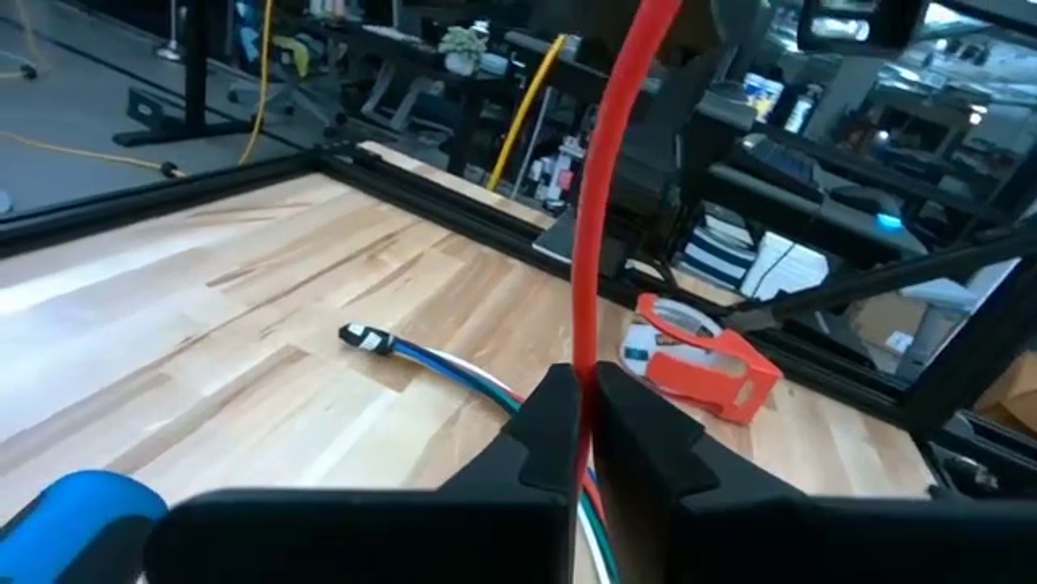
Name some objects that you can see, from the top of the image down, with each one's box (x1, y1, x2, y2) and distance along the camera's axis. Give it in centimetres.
- office chair: [227, 2, 347, 138]; 301.9 cm
- black keyboard: [731, 138, 826, 204]; 91.5 cm
- red tape dispenser: [621, 294, 783, 423]; 44.3 cm
- blue cylindrical object: [0, 470, 169, 584]; 12.8 cm

